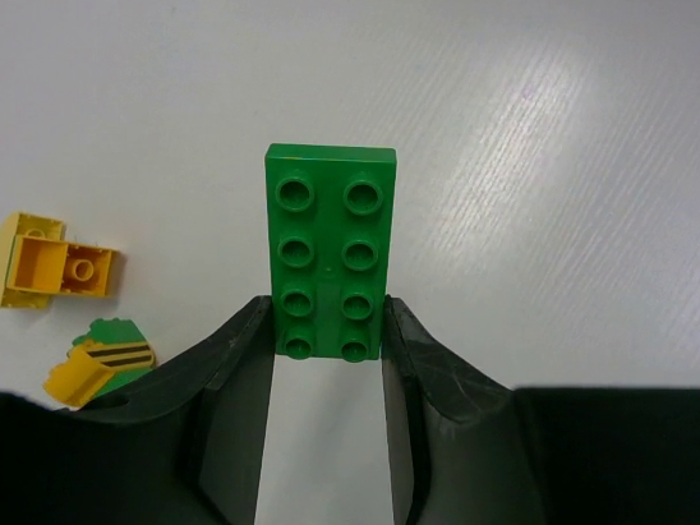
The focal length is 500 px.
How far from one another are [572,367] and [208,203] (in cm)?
24.5

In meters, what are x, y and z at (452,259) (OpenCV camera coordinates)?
(0.061, -0.002, 0.297)

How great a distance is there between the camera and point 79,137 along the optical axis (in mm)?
355

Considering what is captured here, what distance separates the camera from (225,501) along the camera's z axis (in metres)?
0.088

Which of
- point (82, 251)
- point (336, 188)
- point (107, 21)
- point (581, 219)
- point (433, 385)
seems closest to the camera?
point (433, 385)

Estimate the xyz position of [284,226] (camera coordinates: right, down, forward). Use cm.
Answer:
(-1.7, -0.9, 12.7)

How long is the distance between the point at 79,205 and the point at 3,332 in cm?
10.7

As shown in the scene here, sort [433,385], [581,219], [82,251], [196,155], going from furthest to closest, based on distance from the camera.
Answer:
1. [196,155]
2. [82,251]
3. [581,219]
4. [433,385]

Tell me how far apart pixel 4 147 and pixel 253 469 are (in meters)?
0.372

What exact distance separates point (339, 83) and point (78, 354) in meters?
0.224

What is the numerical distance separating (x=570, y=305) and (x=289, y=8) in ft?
0.862

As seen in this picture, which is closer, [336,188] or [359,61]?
[336,188]

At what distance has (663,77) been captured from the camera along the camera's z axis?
28.4cm

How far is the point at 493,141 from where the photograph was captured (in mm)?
299

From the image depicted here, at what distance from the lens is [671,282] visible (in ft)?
0.895

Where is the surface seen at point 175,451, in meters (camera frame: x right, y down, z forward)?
(-0.022, 0.024, 0.063)

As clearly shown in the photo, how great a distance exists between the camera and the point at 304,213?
0.125 metres

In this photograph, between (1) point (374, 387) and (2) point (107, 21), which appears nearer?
(1) point (374, 387)

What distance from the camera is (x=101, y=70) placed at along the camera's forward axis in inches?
14.07

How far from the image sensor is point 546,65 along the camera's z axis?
0.976 ft

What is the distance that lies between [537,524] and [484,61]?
1.025 ft

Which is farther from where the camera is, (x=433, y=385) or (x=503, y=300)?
(x=503, y=300)

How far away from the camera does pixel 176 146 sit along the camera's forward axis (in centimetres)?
34.0
